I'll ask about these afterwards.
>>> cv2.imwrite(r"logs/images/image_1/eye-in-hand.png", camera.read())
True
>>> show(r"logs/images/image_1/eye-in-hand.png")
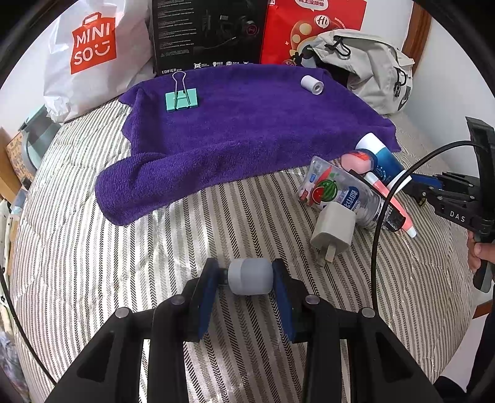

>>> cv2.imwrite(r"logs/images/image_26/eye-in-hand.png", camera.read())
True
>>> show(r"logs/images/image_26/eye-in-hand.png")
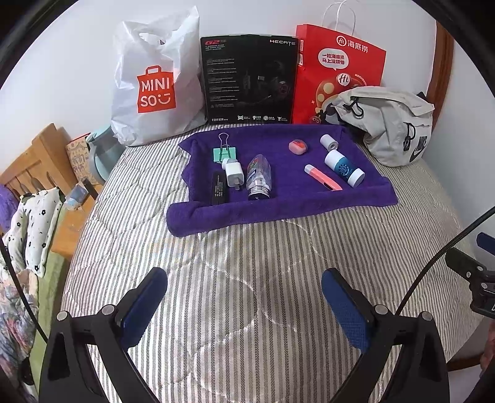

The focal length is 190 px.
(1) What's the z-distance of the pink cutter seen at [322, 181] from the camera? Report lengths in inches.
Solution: 11.9
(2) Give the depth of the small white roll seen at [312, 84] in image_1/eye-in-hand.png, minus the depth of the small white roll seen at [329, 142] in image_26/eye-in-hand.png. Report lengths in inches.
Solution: -3.8
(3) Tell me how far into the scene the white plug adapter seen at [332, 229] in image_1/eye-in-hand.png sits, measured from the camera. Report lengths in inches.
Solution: 4.7
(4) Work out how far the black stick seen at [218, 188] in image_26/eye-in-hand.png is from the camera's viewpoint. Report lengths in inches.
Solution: 11.3
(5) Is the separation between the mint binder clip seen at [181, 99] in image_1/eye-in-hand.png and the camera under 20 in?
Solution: yes
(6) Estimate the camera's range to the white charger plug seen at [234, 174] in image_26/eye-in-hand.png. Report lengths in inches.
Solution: 11.3
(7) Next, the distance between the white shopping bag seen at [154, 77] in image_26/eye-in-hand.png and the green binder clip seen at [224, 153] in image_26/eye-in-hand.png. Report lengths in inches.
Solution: 8.7
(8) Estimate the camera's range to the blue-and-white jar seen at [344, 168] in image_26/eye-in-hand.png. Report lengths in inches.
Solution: 11.5
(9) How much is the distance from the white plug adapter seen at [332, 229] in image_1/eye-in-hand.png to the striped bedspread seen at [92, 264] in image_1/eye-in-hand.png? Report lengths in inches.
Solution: 7.3
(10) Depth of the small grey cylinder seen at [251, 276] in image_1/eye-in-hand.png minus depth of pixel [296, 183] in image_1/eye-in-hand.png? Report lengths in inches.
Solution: -2.6
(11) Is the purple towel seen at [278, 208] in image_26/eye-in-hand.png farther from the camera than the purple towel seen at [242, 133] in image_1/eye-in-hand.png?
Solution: yes
